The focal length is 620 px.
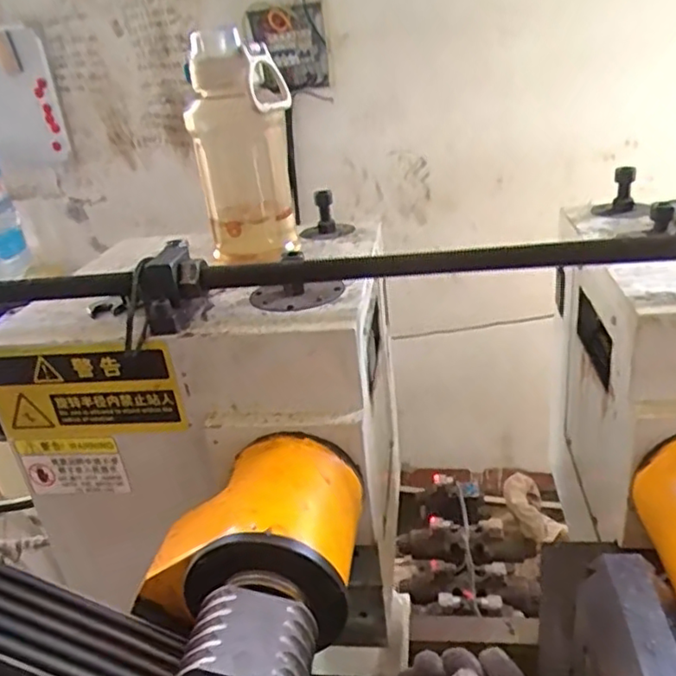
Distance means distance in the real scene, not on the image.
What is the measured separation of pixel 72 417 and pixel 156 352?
0.407 ft

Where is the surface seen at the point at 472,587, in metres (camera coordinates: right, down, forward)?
(0.270, 0.501, 1.250)

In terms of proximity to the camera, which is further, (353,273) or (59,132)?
(59,132)

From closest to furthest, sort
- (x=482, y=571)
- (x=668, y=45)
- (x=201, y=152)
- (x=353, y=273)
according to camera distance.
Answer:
(x=353, y=273)
(x=201, y=152)
(x=482, y=571)
(x=668, y=45)

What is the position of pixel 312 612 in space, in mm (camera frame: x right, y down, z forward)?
(-19, 203, 460)

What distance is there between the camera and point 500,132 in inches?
62.99

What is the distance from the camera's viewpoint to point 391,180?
1.67 meters

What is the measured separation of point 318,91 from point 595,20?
0.67 meters

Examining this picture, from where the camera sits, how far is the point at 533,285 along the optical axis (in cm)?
161.7

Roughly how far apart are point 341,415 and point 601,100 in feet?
4.39

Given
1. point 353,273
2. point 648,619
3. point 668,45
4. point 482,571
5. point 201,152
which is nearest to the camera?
point 648,619

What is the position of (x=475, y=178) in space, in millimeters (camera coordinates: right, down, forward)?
(368, -429, 1672)

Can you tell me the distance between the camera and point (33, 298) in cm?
63.3

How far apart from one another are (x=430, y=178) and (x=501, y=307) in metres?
0.40

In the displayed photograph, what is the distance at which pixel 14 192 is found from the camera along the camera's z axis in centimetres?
166.9

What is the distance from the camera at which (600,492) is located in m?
0.66

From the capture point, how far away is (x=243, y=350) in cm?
56.7

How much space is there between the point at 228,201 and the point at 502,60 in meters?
1.13

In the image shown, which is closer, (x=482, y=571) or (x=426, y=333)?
(x=482, y=571)

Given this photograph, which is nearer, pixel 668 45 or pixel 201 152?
pixel 201 152

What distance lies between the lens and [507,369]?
180.9cm

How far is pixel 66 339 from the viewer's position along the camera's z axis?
0.59 meters

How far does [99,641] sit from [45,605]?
48 millimetres
